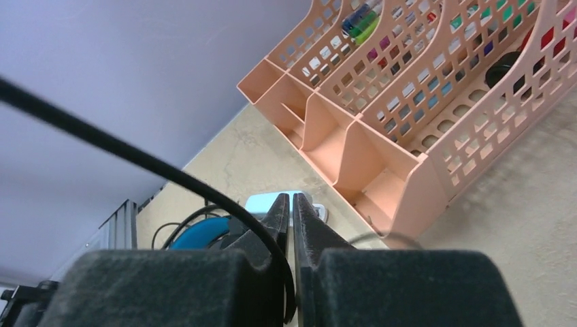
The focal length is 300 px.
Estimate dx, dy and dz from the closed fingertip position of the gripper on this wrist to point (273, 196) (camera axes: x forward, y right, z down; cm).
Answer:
(20.3, -2.3, 1.8)

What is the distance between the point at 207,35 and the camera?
21.96 inches

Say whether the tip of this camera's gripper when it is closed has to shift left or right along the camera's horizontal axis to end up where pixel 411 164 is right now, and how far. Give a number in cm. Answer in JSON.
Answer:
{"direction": "right", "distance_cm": 9.8}

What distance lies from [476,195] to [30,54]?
25.59 inches

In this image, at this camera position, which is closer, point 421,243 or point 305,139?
point 421,243

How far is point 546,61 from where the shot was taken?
230mm

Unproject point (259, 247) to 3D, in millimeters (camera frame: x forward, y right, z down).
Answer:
(80, -9, 21)

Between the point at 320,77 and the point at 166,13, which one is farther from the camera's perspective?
the point at 166,13

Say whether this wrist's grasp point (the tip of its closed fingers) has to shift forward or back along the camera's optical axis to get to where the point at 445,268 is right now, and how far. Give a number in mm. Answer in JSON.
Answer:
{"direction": "back", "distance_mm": 117}

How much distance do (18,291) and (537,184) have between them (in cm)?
56.6

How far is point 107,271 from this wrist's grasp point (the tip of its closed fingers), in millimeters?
119

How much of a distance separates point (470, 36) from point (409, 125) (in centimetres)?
10.2

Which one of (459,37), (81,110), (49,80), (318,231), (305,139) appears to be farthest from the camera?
(81,110)

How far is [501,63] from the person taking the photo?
0.28 meters

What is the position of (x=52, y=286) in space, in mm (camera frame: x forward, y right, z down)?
(384, -319, 155)

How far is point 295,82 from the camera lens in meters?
0.39

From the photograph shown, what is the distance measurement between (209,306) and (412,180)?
0.22 m

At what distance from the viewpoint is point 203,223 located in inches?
15.60

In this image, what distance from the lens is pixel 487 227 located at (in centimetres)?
25.3

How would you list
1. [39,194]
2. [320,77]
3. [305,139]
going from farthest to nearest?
1. [39,194]
2. [320,77]
3. [305,139]

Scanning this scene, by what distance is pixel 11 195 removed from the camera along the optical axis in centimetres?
55.8

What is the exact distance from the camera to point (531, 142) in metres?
0.27

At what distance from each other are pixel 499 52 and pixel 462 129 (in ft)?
0.55

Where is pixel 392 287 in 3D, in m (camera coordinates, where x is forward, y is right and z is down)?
(0.031, 0.011, 0.013)

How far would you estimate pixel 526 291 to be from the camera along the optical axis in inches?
8.55

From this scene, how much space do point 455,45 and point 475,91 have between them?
0.183ft

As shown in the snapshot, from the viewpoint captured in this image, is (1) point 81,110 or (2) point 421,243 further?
(1) point 81,110
